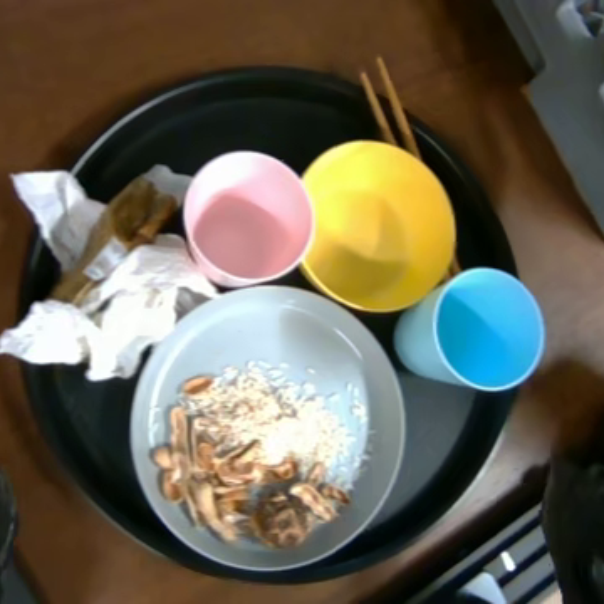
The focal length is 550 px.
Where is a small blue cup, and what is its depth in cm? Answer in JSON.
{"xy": [468, 329], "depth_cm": 39.9}
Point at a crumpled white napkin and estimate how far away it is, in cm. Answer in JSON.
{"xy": [108, 311], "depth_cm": 32.5}
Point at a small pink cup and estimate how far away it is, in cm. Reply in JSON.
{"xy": [247, 218], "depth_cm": 37.2}
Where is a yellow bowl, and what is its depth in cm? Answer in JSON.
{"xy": [380, 225], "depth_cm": 42.3}
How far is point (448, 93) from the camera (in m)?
0.467
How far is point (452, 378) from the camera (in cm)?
34.9
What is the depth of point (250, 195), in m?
0.355
